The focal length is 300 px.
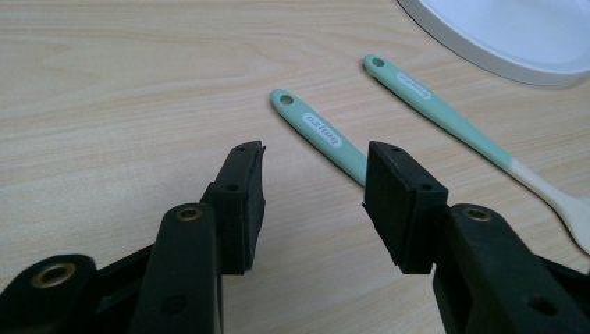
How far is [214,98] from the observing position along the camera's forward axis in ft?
0.52

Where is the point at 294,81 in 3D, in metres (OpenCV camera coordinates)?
(0.000, -0.050, 0.174)

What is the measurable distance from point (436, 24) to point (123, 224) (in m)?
0.23

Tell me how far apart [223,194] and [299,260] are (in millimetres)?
66

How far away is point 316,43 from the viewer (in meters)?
0.19

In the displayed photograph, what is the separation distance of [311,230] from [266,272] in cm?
2.7

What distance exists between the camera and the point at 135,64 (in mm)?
155

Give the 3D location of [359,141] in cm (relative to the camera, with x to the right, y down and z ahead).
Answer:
(3.5, -1.4, 16.6)

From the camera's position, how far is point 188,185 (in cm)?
13.4

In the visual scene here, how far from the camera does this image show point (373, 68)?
184 mm

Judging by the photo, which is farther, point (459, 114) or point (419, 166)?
point (459, 114)

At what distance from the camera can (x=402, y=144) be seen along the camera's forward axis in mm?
172

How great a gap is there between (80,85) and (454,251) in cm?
16.8

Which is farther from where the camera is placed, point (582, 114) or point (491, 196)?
point (582, 114)

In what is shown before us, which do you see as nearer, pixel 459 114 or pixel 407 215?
pixel 407 215

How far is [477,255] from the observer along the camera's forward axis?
6.1cm

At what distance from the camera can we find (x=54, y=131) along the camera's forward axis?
0.13m
